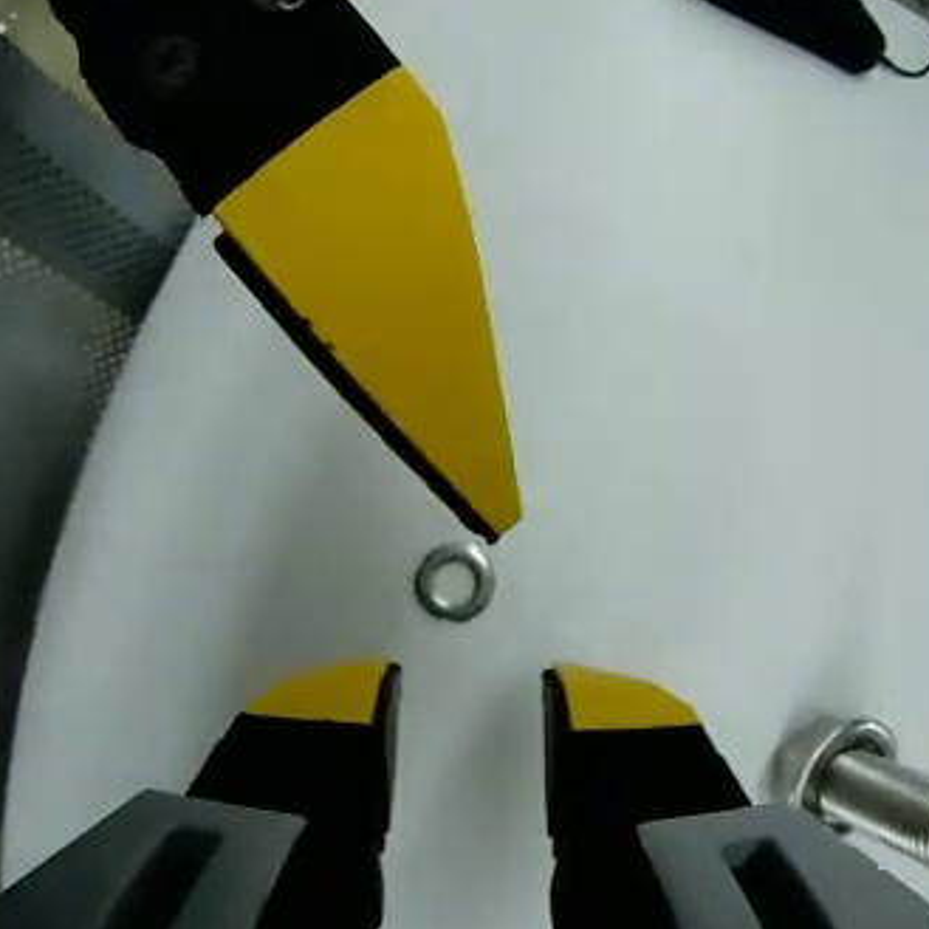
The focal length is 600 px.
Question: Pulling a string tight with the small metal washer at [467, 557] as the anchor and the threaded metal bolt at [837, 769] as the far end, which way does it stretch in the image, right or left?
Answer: right

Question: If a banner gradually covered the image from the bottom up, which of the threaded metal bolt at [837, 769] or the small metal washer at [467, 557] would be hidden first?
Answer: the threaded metal bolt

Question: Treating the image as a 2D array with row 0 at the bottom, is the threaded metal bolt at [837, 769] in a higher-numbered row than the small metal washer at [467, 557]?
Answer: no

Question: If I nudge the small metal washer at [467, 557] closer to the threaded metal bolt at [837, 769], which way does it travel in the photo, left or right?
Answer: right

